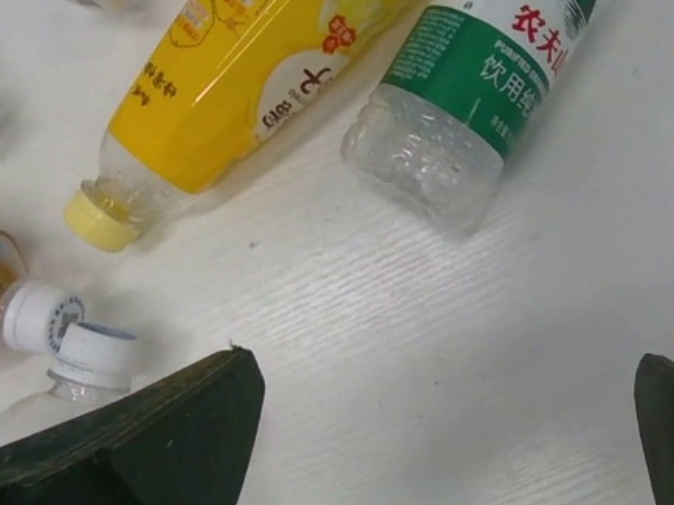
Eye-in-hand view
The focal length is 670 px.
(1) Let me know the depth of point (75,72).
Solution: Approximately 0.357 meters.
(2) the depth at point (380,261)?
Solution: Approximately 0.318 meters.
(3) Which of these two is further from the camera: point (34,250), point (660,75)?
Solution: Point (34,250).
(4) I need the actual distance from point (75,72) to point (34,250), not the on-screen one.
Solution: Approximately 0.088 meters.
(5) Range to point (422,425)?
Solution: Approximately 0.307 meters.
